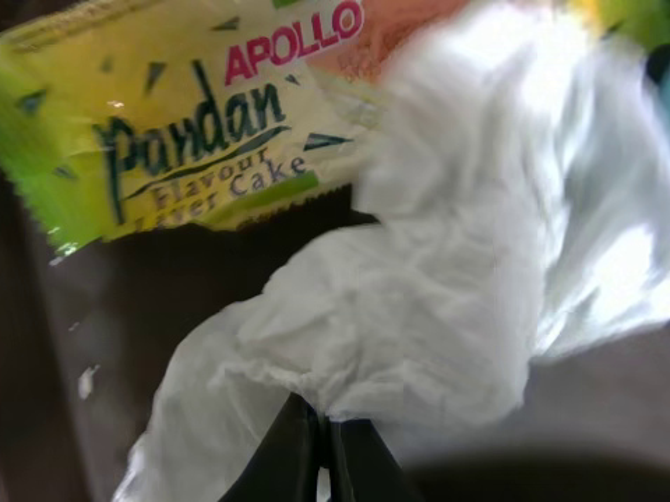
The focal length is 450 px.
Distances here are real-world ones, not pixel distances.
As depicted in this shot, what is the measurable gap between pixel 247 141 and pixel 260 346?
4.3 cm

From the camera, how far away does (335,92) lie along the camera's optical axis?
0.318 feet

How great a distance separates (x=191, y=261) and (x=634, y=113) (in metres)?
0.10

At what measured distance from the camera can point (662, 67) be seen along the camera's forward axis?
0.10m

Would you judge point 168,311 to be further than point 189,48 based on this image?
Yes

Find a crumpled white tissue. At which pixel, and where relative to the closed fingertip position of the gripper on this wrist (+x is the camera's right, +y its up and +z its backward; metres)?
(468, 265), offset (0.032, 0.031, 0.002)

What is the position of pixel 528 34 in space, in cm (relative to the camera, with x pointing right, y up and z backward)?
(3.9, 4.4, -9.4)

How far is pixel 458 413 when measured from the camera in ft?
0.32

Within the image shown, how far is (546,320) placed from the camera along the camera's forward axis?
3.89 inches

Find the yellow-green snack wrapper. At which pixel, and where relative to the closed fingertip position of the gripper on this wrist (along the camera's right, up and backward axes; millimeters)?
(182, 133), offset (-27, 58, 3)

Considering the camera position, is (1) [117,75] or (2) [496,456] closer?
(1) [117,75]

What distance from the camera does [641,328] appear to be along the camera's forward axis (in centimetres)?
10.8

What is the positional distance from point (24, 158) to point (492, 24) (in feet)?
0.32

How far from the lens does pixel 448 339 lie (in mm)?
92

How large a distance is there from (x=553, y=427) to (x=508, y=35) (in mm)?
90

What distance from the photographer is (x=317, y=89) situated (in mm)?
96

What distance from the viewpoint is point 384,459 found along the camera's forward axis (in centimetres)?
6.4

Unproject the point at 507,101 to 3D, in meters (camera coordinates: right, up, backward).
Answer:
(0.035, 0.031, -0.093)
